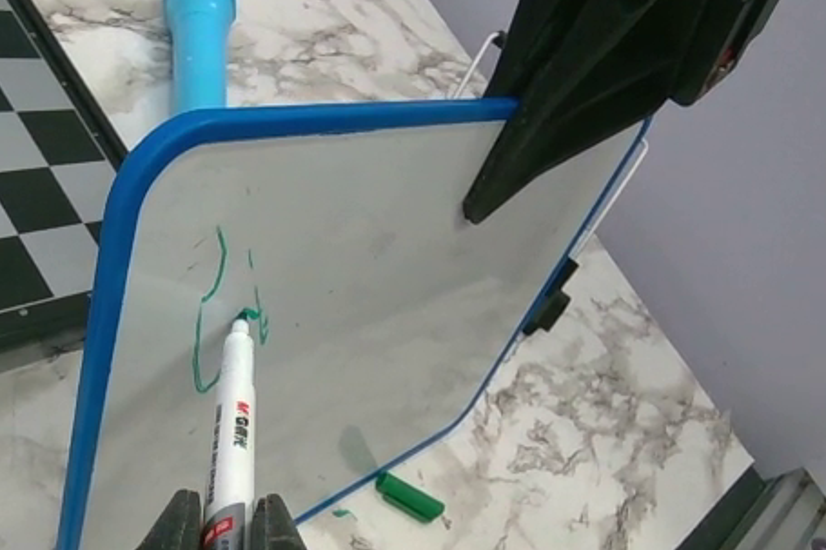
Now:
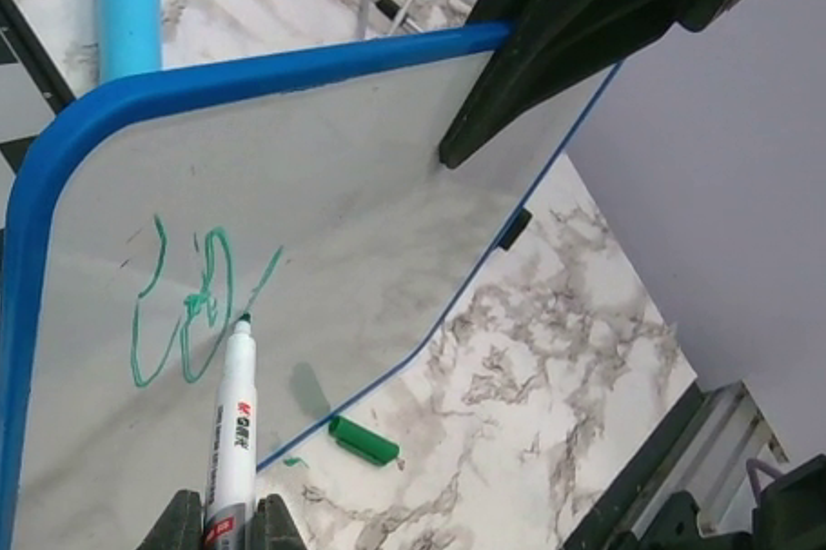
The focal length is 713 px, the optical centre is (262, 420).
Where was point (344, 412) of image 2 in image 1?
[390, 470]
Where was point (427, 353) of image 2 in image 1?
[471, 422]
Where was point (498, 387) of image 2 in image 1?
[543, 458]
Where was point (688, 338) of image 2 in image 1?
[742, 424]
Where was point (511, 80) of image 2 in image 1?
[521, 145]
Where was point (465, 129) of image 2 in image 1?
[484, 188]
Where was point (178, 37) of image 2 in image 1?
hidden
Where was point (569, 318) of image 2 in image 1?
[614, 398]
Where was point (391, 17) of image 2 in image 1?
hidden
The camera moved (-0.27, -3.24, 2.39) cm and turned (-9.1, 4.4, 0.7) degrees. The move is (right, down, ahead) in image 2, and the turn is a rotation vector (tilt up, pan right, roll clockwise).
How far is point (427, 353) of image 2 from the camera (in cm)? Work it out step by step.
Same point in image 1: (471, 422)
Lens distortion: small
Without the rotation = (471, 422) rotated by (9.1, -4.4, -0.7) degrees = (414, 307)
Disparity in y = 307 − 353 = -46 px
Pixels from centre = 307 − 420 = -113 px
Depth = (focal length × move down − pixels from centre × move ahead) ÷ disparity = (713 × (-3.24) − (-113) × 2.39) ÷ (-46) = (-2310.12 − (-270.07)) ÷ (-46) = -2040.05 ÷ (-46) = 44.3 cm
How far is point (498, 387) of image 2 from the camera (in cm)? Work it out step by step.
Same point in image 1: (543, 458)
Lens distortion: small
Without the rotation = (543, 458) rotated by (9.1, -4.4, -0.7) degrees = (482, 342)
Disparity in y = 342 − 387 = -45 px
Pixels from centre = 342 − 420 = -78 px
Depth = (focal length × move down − pixels from centre × move ahead) ÷ disparity = (713 × (-3.24) − (-78) × 2.39) ÷ (-45) = (-2310.12 − (-186.42)) ÷ (-45) = -2123.7 ÷ (-45) = 47.2 cm
